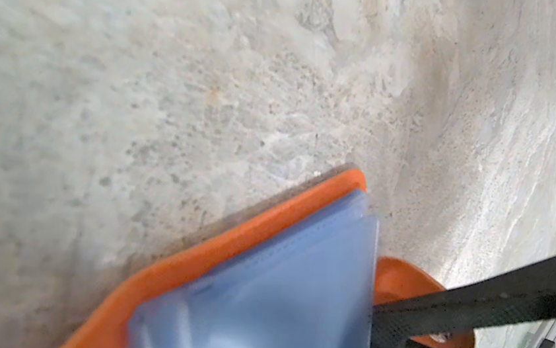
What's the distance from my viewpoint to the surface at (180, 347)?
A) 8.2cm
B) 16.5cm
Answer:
A)
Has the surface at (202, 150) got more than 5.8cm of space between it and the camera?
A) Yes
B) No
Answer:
A)
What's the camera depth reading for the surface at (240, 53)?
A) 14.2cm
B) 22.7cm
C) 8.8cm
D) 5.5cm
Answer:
C)
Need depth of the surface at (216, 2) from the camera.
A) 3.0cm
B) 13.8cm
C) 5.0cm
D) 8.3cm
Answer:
D)
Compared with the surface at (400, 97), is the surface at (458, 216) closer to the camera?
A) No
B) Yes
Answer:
A)
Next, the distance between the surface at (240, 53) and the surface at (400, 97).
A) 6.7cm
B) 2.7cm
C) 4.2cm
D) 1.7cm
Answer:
A)
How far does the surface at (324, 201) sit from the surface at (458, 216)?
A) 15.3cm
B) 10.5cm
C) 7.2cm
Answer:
B)
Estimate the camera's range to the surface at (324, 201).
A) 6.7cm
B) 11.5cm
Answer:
B)
